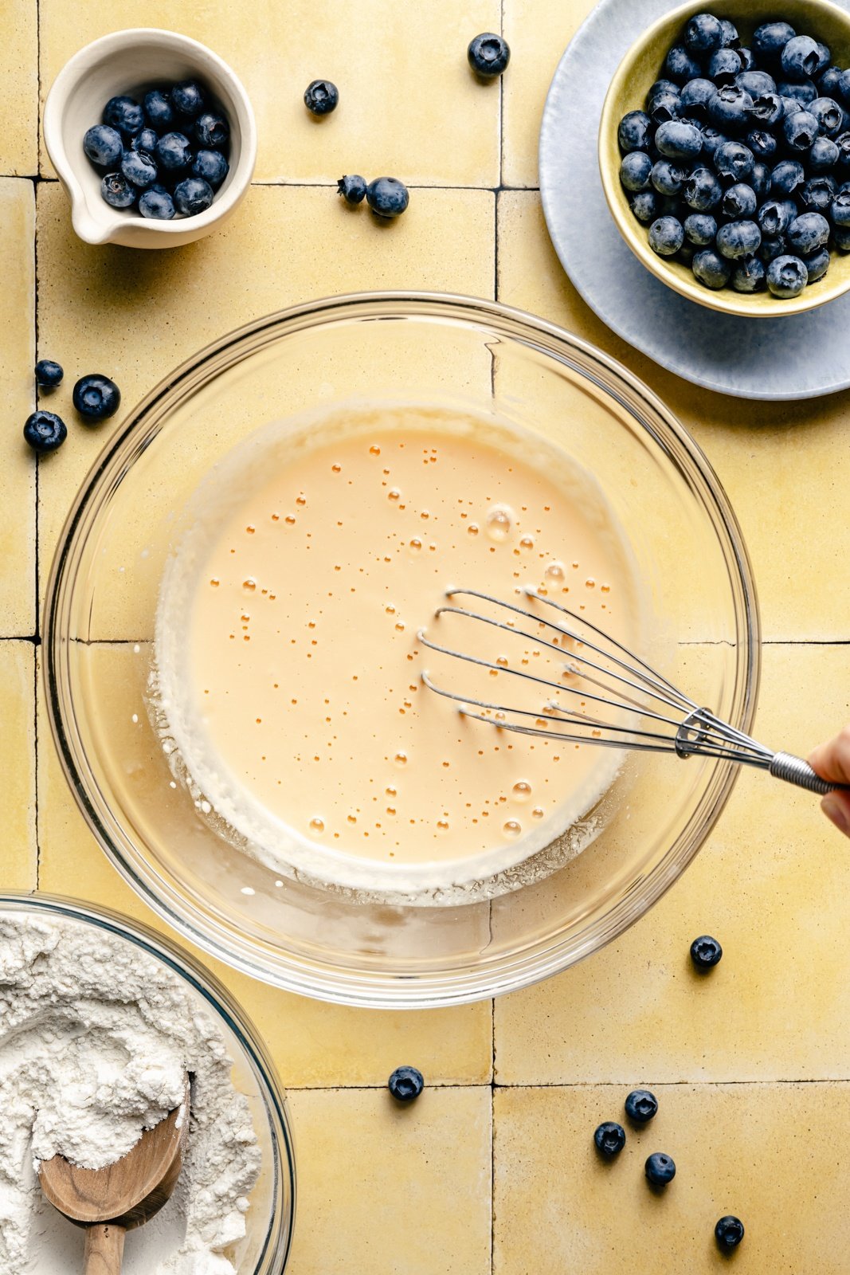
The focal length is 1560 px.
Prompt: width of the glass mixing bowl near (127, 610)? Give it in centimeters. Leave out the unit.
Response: 23.4

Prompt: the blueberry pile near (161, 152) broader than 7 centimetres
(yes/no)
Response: No.

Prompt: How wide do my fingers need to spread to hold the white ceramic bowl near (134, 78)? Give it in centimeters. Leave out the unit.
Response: 6.8

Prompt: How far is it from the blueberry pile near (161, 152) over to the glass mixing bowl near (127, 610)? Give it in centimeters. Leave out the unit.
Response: 15.0

